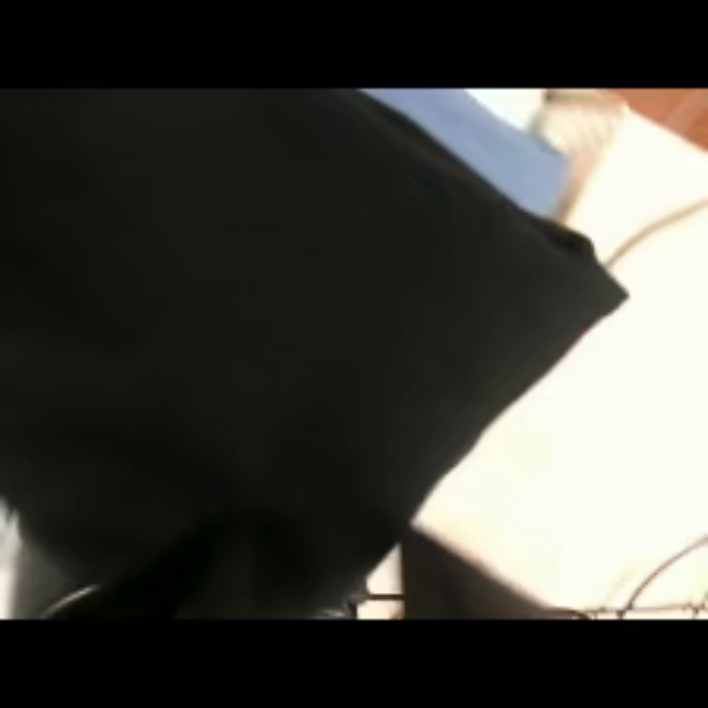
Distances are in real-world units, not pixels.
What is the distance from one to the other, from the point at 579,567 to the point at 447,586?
17.22 inches

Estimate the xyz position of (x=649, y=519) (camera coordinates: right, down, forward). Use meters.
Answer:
(0.256, 0.095, 0.543)

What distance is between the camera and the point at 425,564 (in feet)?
0.544

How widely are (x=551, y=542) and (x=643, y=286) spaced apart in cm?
19.0

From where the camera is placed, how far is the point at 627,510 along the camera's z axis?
20.91 inches

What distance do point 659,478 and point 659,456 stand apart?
2.0cm

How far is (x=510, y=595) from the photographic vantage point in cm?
14.5

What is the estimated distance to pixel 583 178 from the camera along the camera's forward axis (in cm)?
40.0

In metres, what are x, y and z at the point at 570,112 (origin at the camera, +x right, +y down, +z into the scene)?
(0.138, -0.148, 0.382)

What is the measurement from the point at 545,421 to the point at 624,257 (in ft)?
0.367

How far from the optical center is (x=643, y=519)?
54.1 centimetres

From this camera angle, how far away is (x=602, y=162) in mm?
400

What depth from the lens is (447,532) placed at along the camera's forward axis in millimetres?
486

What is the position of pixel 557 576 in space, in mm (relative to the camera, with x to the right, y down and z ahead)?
(186, 136, 538)

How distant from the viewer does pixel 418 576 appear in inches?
6.67

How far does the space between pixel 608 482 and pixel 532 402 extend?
0.105 m

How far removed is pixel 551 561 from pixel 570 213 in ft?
0.840

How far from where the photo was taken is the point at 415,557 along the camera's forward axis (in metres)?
0.172
